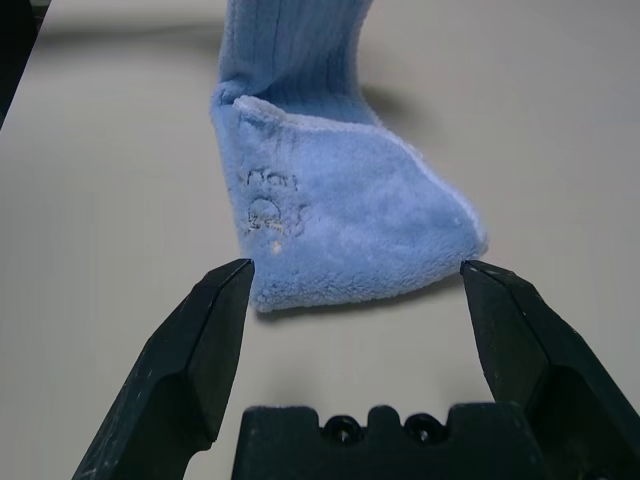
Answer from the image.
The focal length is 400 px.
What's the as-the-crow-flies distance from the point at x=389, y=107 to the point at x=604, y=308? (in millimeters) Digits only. 212
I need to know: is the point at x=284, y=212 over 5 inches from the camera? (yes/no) yes
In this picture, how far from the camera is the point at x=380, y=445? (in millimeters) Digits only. 59
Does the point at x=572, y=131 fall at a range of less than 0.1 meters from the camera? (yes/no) no
